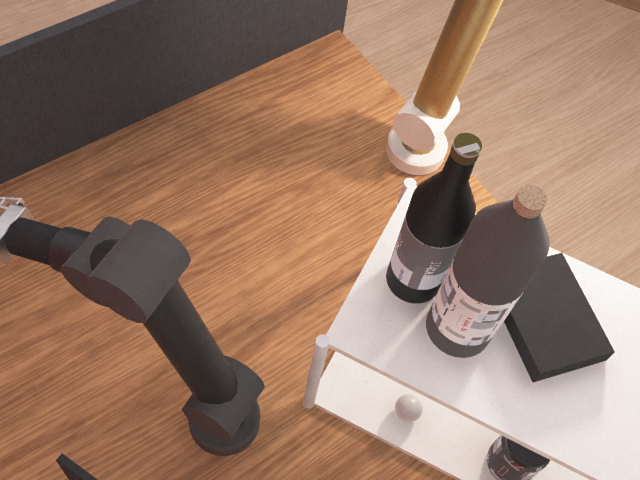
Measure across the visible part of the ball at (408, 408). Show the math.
Physical size ≈ 4.0 cm
Opposite edges: (395, 408), (422, 408)
Size in the image = 422 − 395 = 27 px
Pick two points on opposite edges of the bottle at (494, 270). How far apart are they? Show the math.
Physical size ≈ 8.3 cm
Opposite edges: (457, 252), (525, 286)
Size in the image = √((525 − 457)² + (286 − 252)²) = 76 px
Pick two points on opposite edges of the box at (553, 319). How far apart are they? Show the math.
Physical size ≈ 11.5 cm
Opposite edges: (513, 340), (588, 302)
Size in the image = √((588 − 513)² + (340 − 302)²) = 84 px
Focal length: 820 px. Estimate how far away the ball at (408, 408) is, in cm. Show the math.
Distance = focal length × physical size / size in the image = 820 × 4.0 / 27 = 121.5 cm
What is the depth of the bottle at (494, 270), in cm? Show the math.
Distance = focal length × physical size / size in the image = 820 × 8.3 / 76 = 89.6 cm
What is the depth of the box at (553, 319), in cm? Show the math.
Distance = focal length × physical size / size in the image = 820 × 11.5 / 84 = 112.3 cm
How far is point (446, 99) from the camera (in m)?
1.339
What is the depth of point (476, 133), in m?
2.336
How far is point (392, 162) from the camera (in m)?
1.495
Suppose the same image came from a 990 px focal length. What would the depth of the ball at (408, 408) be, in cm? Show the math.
Distance = focal length × physical size / size in the image = 990 × 4.0 / 27 = 146.7 cm
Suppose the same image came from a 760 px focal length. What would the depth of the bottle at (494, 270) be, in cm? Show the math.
Distance = focal length × physical size / size in the image = 760 × 8.3 / 76 = 83.0 cm
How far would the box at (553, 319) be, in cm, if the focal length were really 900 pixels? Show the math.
Distance = focal length × physical size / size in the image = 900 × 11.5 / 84 = 123.2 cm
